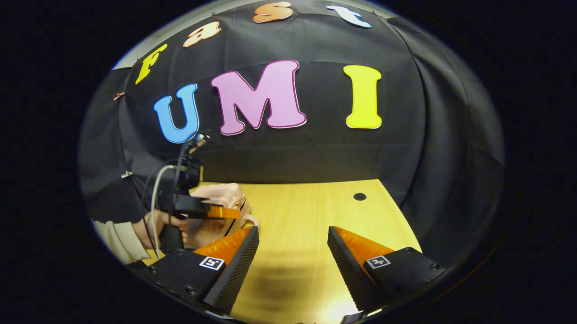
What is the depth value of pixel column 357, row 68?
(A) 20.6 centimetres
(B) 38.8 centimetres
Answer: B
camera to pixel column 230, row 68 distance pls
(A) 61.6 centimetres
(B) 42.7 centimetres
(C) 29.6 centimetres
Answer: B
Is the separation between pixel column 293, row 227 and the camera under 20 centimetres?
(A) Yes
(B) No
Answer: B
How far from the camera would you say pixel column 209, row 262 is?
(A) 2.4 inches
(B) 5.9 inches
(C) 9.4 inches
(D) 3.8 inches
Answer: A
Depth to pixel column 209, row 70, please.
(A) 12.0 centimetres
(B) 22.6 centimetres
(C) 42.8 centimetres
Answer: C
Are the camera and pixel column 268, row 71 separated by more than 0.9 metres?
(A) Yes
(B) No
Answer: B
